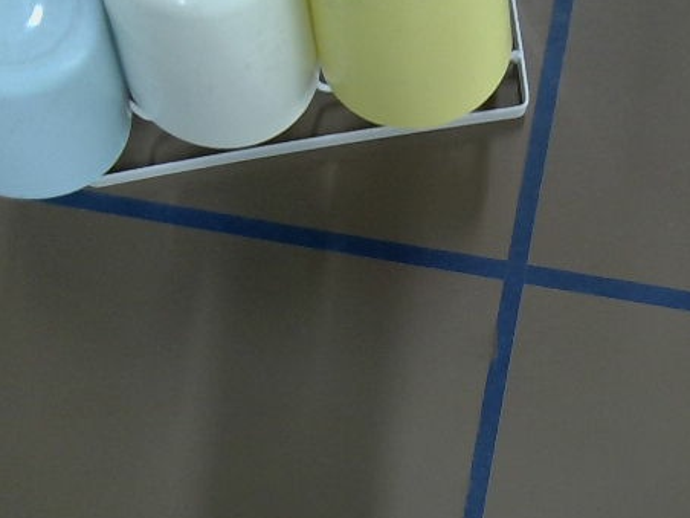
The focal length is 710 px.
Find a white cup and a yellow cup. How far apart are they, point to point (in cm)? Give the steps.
White cup: at (208, 35), depth ≈ 21.0 cm
Yellow cup: at (406, 20), depth ≈ 22.0 cm
Gap across the image ≈ 5.9 cm
Depth gap = 22.0 - 21.0 = 1.0 cm
Distance = √(gap across the image² + depth gap²) = √(5.9² + 1.0²) = 6.0 cm
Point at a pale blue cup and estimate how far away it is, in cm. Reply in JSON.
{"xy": [28, 81], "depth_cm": 20.5}
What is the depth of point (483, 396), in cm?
35.4
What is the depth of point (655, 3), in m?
0.353
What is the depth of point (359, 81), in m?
0.250
